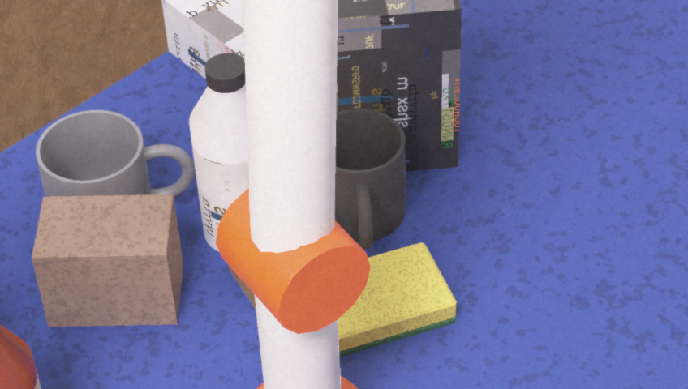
How much distance separates the camera from the sponge at [397, 301] (m)? Roughly is fine. Answer: 1.3 m
Which one is farther, camera-wise: the spot at [617, 50] or the spot at [131, 228]? Answer: The spot at [617, 50]
what depth is the mug at [371, 190] at
Give it in m. Roughly is fine. Answer: 1.3 m
So how far away from us is the spot at [225, 169] in this picture (m)? Roughly is fine. Answer: 1.3 m
Range to the spot at [14, 339] (m)? Roughly is fine. Answer: 1.1 m
What's the z-distance of the box at [404, 71] from the camera (m)? Roughly is fine. Answer: 1.3 m
So how far is the sponge at [397, 301] from the box at [404, 71] (m)? Roughly is fine. Answer: 0.2 m
